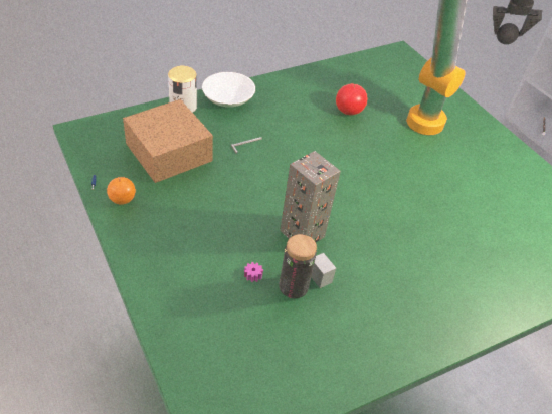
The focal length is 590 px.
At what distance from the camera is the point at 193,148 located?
1.39 m

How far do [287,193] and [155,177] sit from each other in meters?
0.34

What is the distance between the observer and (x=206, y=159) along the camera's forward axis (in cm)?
144.6

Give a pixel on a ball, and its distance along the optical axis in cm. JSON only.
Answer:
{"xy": [508, 33], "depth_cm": 165.6}

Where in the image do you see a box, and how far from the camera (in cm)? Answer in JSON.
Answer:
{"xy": [309, 197], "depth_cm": 117.8}

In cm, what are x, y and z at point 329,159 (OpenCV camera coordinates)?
(13.4, -12.1, 150.7)

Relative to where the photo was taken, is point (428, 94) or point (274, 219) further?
point (428, 94)

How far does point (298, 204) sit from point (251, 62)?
1830mm

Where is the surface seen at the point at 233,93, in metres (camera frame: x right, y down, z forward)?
(-0.120, -0.318, 1.656)

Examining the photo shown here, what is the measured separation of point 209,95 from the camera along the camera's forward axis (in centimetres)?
162.4

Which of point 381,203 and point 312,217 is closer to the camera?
point 312,217

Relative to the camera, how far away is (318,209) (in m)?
1.22

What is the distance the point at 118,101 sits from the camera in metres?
2.60

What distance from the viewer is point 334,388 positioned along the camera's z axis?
1075 mm

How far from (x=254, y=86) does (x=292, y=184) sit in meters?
0.52

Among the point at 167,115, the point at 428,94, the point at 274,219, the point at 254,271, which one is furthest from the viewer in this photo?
the point at 428,94

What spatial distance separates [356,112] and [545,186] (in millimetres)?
503

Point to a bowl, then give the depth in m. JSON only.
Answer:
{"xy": [228, 88], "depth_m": 1.670}

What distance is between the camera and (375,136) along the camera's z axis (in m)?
1.59

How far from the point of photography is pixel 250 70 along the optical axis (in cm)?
285.3
